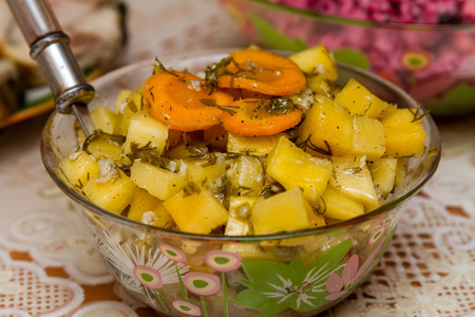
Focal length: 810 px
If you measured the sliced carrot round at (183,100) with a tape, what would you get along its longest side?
It comes to about 31 millimetres.

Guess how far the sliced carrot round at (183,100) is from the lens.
Depth: 307 millimetres.

